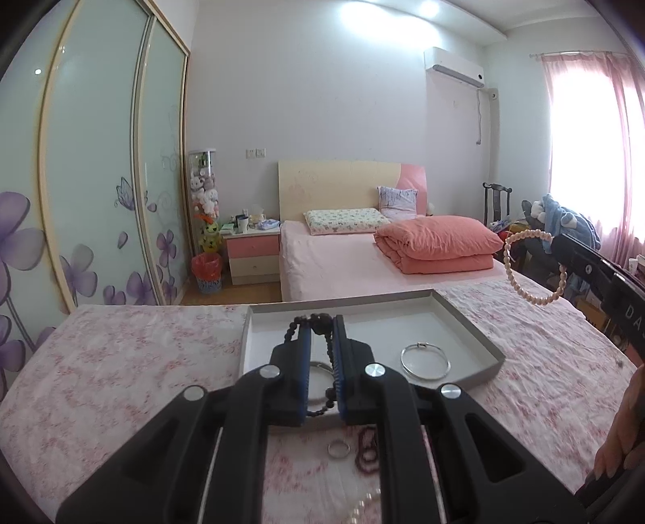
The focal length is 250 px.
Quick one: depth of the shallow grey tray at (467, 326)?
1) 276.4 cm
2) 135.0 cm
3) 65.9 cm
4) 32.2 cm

4

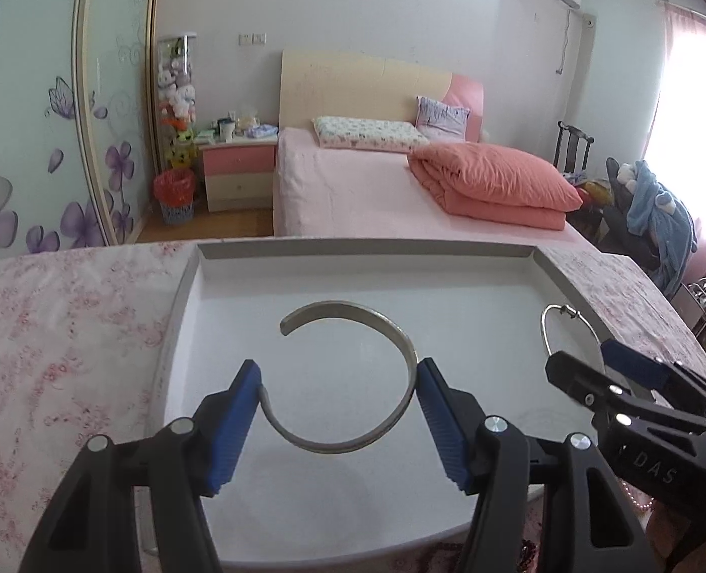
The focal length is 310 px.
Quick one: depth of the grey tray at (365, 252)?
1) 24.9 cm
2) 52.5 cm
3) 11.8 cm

1

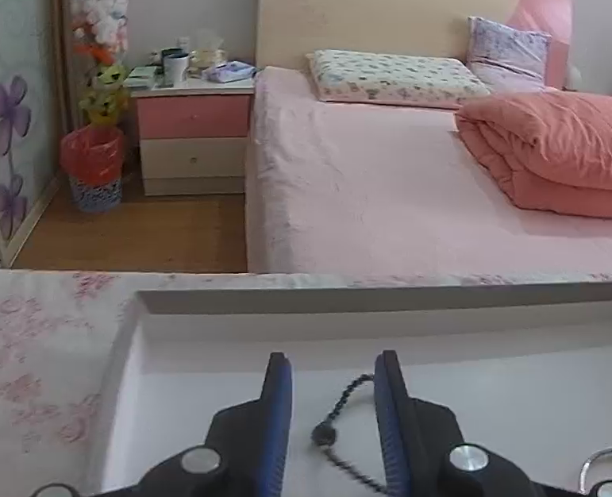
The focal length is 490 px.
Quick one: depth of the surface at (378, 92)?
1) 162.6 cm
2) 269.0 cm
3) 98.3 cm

1

